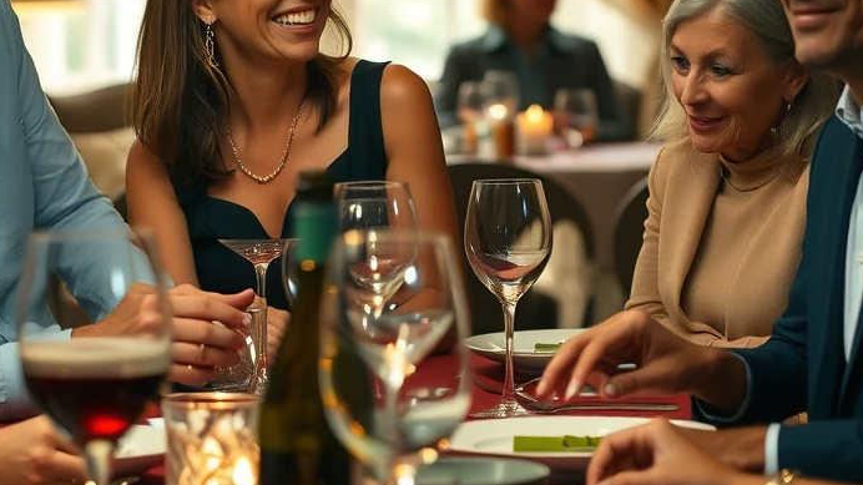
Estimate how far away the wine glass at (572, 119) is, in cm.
556.2
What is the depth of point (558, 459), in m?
1.687
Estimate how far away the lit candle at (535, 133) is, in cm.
525.8
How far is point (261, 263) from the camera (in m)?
1.937
